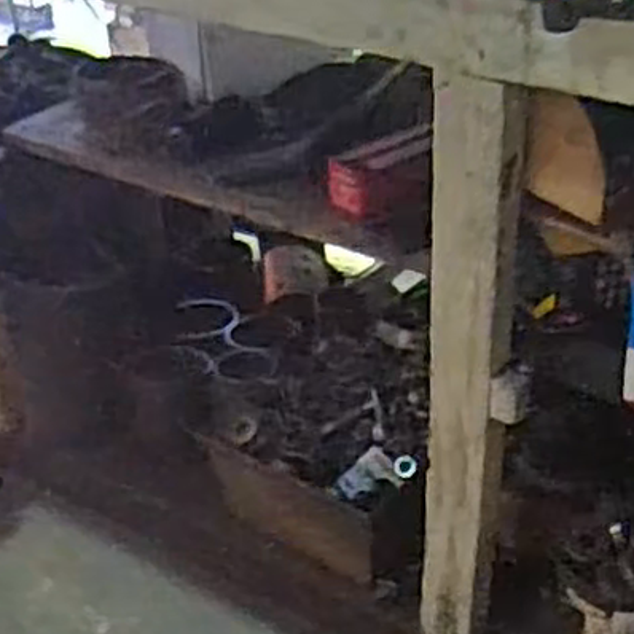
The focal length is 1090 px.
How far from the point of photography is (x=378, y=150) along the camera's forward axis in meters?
1.183

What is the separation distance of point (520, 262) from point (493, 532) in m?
0.293

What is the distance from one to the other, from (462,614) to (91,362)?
0.659 meters

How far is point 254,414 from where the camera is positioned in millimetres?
1313

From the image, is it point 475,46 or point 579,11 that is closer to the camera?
point 579,11

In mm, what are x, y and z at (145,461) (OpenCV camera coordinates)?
(-231, 197, 1498)

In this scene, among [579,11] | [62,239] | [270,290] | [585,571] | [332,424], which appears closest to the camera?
[579,11]

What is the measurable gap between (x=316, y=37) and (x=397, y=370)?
1.554 ft

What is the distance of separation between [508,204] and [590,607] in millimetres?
416

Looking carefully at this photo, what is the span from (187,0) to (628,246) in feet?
1.614

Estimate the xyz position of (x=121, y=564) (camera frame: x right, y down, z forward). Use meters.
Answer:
(-0.247, 0.316, 1.396)

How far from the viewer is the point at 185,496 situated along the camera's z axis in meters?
1.464

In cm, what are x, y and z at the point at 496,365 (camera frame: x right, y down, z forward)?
(16.7, 4.5, 100.5)

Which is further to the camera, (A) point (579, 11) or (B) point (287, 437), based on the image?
(B) point (287, 437)

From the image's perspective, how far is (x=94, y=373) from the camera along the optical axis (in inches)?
60.34

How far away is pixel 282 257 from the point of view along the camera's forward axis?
183.7 cm

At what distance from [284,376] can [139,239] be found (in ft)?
1.132

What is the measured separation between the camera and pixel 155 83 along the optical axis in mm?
1491

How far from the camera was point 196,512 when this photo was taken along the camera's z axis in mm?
1447

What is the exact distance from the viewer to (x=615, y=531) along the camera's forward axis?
1.046 metres

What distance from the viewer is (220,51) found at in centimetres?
144.9

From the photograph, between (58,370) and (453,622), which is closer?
(453,622)

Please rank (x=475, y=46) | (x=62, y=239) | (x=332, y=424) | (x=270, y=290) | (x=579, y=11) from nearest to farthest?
(x=579, y=11) < (x=475, y=46) < (x=332, y=424) < (x=62, y=239) < (x=270, y=290)
